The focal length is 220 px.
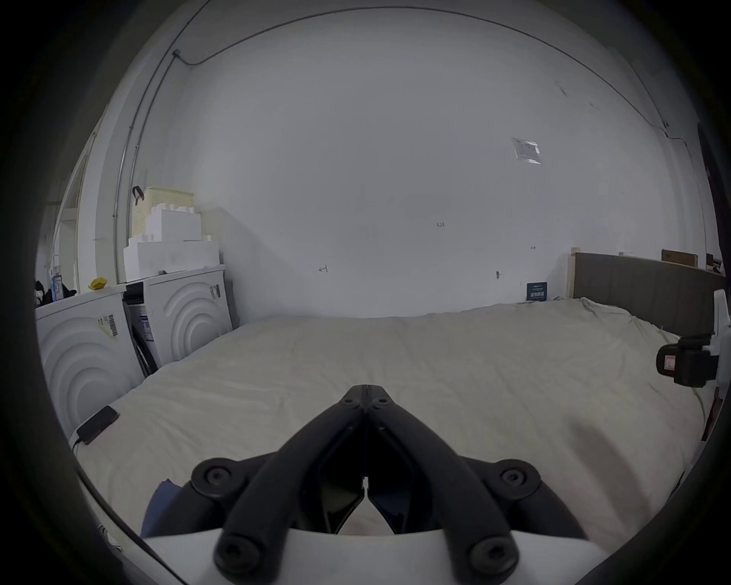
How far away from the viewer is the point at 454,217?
105.6 centimetres

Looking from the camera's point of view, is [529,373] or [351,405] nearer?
[351,405]

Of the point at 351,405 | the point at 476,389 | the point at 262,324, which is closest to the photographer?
the point at 351,405

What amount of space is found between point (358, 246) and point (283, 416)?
90.5cm

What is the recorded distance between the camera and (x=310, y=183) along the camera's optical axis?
3.546ft

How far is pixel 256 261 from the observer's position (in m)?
1.189

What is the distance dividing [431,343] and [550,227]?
3.737 feet

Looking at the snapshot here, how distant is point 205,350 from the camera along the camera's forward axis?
69.1 centimetres

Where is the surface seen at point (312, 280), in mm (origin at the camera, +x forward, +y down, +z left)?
(1182, -75, 303)

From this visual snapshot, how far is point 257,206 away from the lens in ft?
3.698

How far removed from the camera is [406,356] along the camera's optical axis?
0.644 m

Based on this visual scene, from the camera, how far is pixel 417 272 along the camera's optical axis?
3.691 ft

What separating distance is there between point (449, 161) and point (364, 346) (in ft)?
3.472

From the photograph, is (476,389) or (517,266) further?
(517,266)

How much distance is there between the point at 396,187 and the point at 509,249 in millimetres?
740

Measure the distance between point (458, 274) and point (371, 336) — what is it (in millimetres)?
618

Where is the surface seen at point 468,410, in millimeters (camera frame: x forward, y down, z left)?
(372, 241, -210)

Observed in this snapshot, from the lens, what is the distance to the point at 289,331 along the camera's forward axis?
3.039ft

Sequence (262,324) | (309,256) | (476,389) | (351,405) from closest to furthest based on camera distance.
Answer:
1. (351,405)
2. (476,389)
3. (262,324)
4. (309,256)

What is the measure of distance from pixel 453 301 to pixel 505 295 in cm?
34.2

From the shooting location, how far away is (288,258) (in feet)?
3.838

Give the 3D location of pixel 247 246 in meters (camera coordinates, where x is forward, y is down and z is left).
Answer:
(1.178, -0.290, 0.728)
